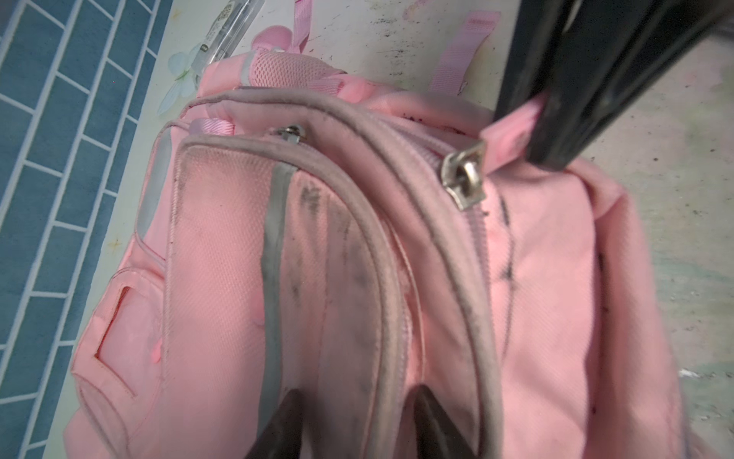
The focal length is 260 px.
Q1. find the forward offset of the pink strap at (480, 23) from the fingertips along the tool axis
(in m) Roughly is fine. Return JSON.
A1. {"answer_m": 0.21}

